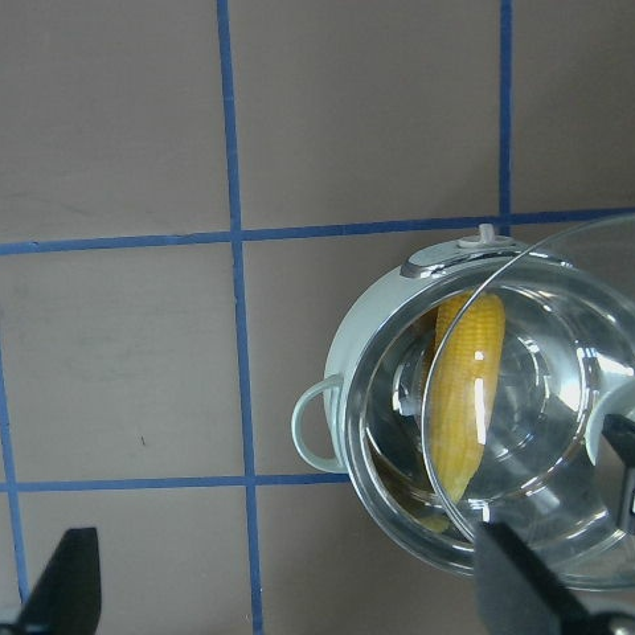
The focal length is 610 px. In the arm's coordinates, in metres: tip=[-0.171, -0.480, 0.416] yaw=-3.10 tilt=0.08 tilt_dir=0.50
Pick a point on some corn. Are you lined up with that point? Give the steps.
Corn: at (463, 386)
Spot straight below the gripper: (279, 318)
Error right in the picture ≈ 0.143 m
Error up in the picture ≈ -0.041 m
Picture right, in the arm's axes = (cos(yaw), sin(yaw)) = (cos(-3.10), sin(-3.10)) = (-0.999, -0.042)
Picture up, in the arm's axes = (-sin(yaw), cos(yaw)) = (0.042, -0.999)
Move = error right * picture right + error up * picture up = 0.143 * (-0.999, -0.042) + (-0.041) * (0.042, -0.999) = (-0.145, 0.035) m
Goal = tip + move = (-0.171, -0.480) + (-0.145, 0.035) = (-0.316, -0.445) m
Distance to move = sqrt((-0.145)^2 + 0.035^2) = 0.149 m
Lined up (within 0.02 m)? 0.149 >= 0.02, so no
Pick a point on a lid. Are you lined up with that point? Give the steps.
Lid: at (537, 406)
Spot straight below the gripper: (279, 318)
Error right in the picture ≈ 0.223 m
Error up in the picture ≈ -0.071 m
Picture right, in the arm's axes = (cos(yaw), sin(yaw)) = (cos(-3.10), sin(-3.10)) = (-0.999, -0.042)
Picture up, in the arm's axes = (-sin(yaw), cos(yaw)) = (0.042, -0.999)
Move = error right * picture right + error up * picture up = 0.223 * (-0.999, -0.042) + (-0.071) * (0.042, -0.999) = (-0.226, 0.062) m
Goal = tip + move = (-0.171, -0.480) + (-0.226, 0.062) = (-0.397, -0.418) m
Distance to move = sqrt((-0.226)^2 + 0.062^2) = 0.234 m
Lined up (within 0.02 m)? 0.234 >= 0.02, so no
